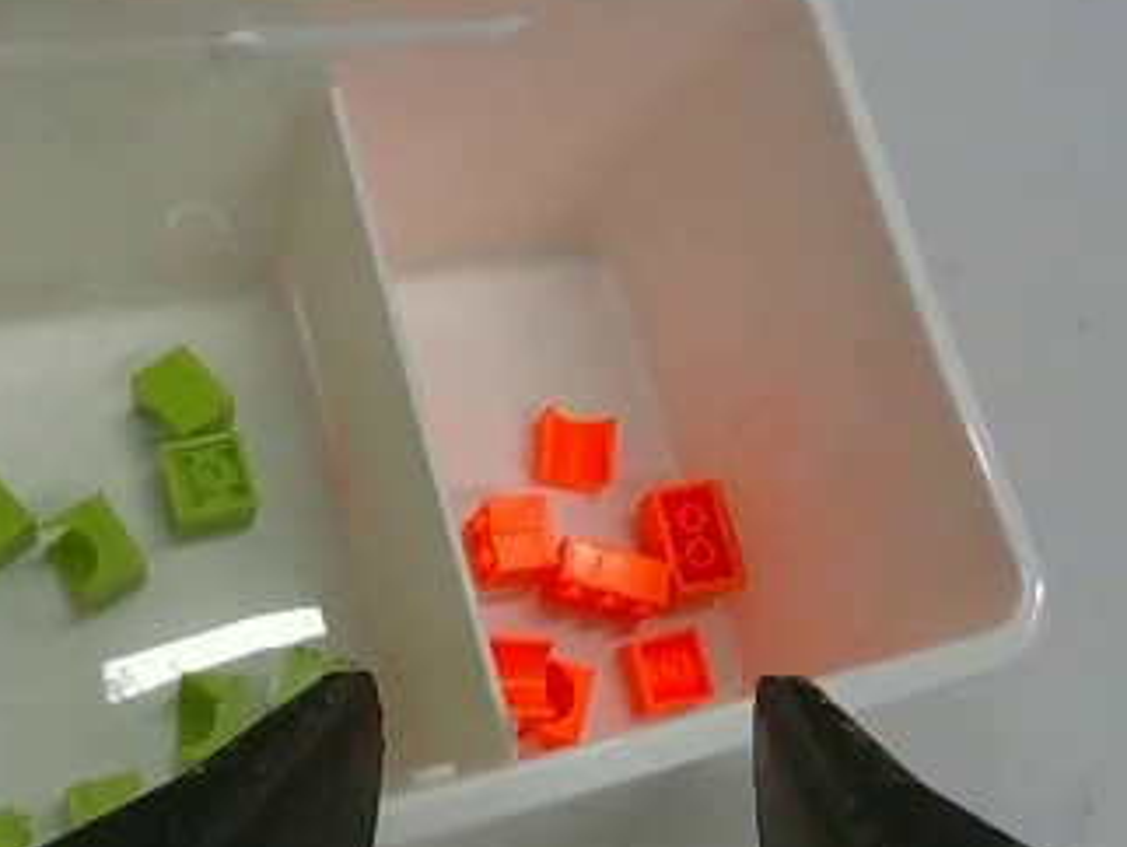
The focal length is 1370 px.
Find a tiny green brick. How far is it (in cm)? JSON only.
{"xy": [204, 467], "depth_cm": 27.0}
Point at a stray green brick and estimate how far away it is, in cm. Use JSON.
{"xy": [176, 386], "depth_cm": 26.8}
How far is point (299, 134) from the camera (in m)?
0.257
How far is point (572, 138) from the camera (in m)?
0.287
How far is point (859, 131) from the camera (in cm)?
24.9
